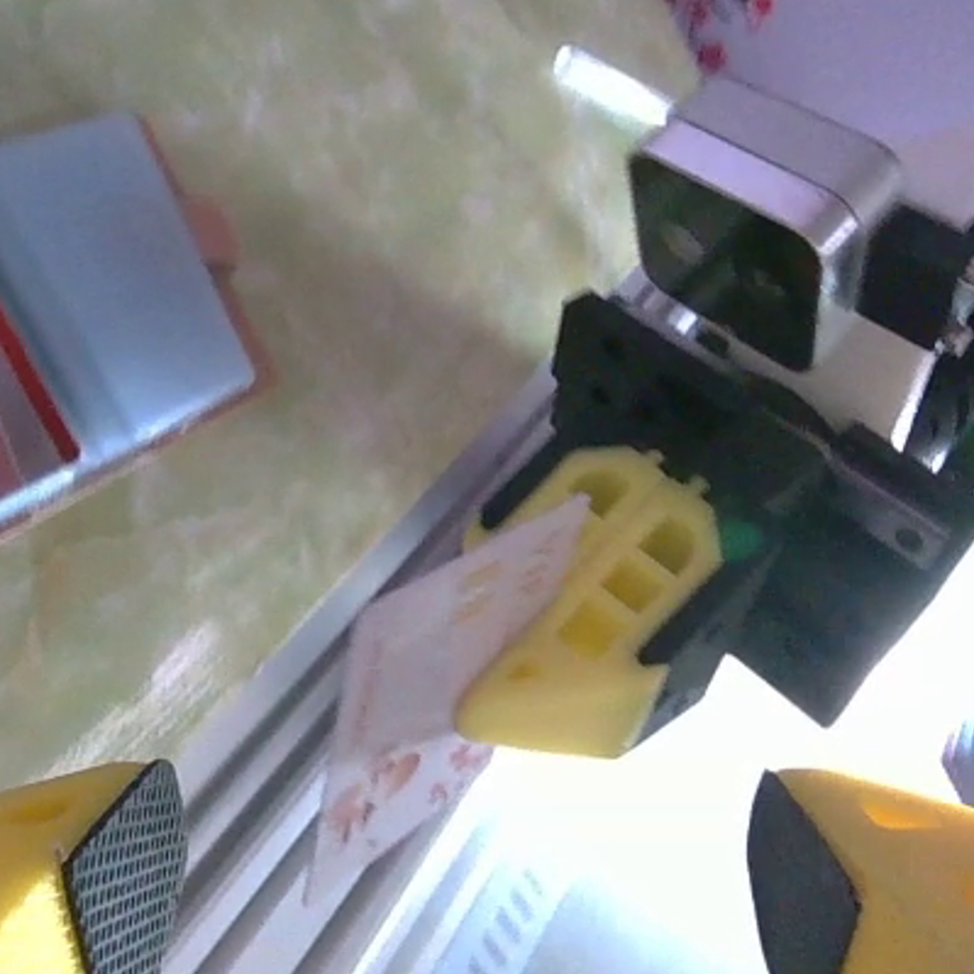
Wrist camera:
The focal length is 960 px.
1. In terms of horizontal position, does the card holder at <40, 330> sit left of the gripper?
Yes
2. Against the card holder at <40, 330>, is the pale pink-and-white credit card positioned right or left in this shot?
right
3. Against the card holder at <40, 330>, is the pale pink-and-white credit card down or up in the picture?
down
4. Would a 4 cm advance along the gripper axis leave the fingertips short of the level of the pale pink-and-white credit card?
Yes
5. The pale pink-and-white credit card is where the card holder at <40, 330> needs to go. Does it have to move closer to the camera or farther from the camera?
closer
